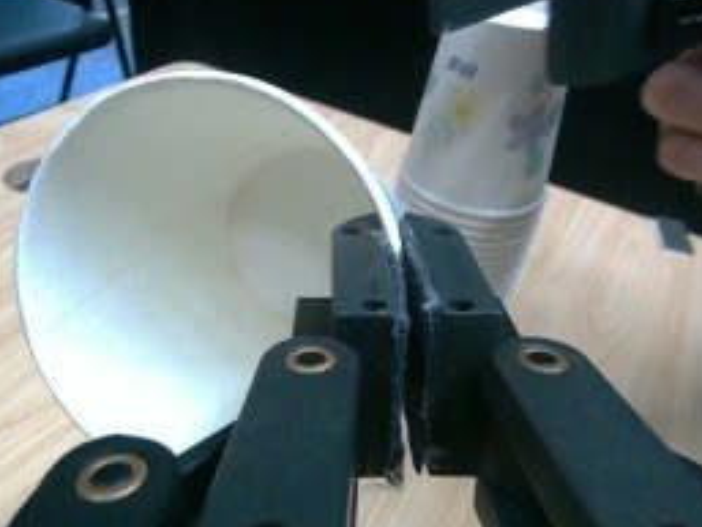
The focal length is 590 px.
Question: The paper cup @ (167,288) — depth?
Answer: Its depth is about 160 mm.

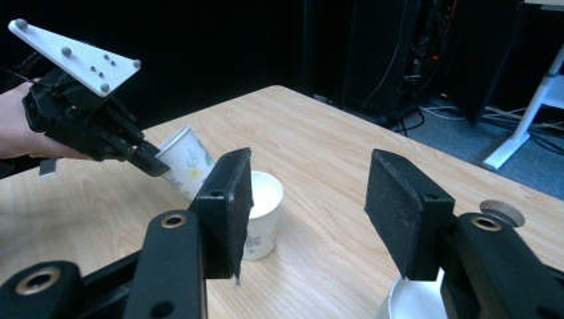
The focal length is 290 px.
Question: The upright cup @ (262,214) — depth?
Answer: Its depth is about 275 mm.

